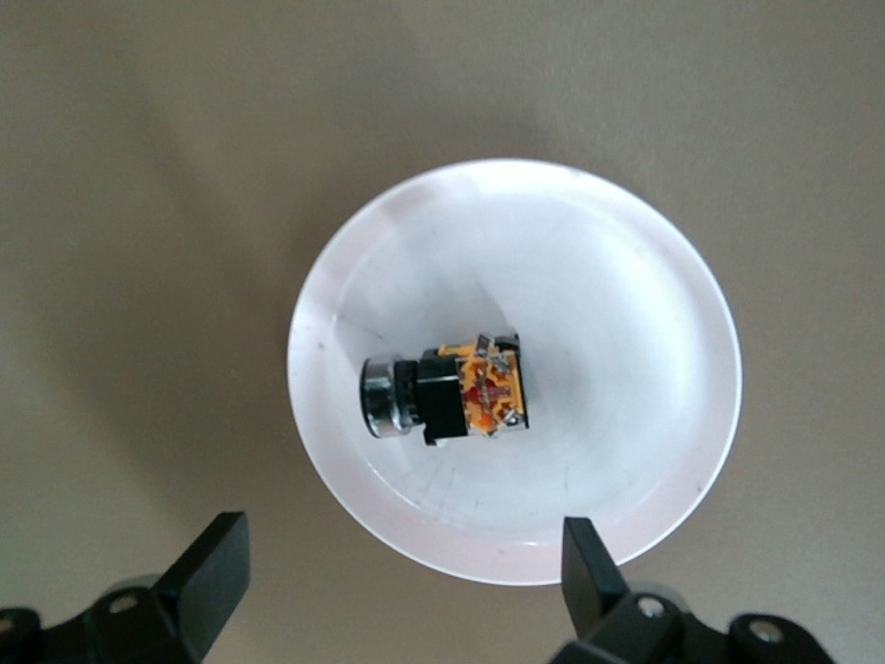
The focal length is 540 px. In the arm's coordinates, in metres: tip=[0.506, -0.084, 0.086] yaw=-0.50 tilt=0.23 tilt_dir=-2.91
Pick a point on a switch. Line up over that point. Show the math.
Switch: at (445, 390)
Going straight down, the gripper lands at: (441, 445)
Gap right in the picture ≈ 0.002 m
Gap up in the picture ≈ 0.024 m
Picture right, in the arm's axes = (cos(yaw), sin(yaw)) = (cos(-0.50), sin(-0.50)) = (0.878, -0.479)
Picture up, in the arm's axes = (-sin(yaw), cos(yaw)) = (0.479, 0.878)
Move = gap right · picture right + gap up · picture up = 0.002 · (0.878, -0.479) + 0.024 · (0.479, 0.878) = (0.013, 0.020) m
Target = tip + move = (0.506, -0.084) + (0.013, 0.020) = (0.519, -0.064) m
Distance to move = √(0.013² + 0.020²) = 0.024 m
Already lined up (within 0.02 m)? 0.024 ≥ 0.02, so no
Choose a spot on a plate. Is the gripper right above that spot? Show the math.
Plate: at (624, 278)
Going straight down, the gripper lands at: (441, 445)
Gap right in the picture ≈ 0.070 m
Gap up in the picture ≈ 0.066 m
Picture right, in the arm's axes = (cos(yaw), sin(yaw)) = (cos(-0.50), sin(-0.50)) = (0.878, -0.479)
Picture up, in the arm's axes = (-sin(yaw), cos(yaw)) = (0.479, 0.878)
Move = gap right · picture right + gap up · picture up = 0.070 · (0.878, -0.479) + 0.066 · (0.479, 0.878) = (0.093, 0.024) m
Target = tip + move = (0.506, -0.084) + (0.093, 0.024) = (0.599, -0.060) m
Distance to move = √(0.093² + 0.024²) = 0.096 m
Lined up (within 0.02 m)? 0.096 ≥ 0.02, so no
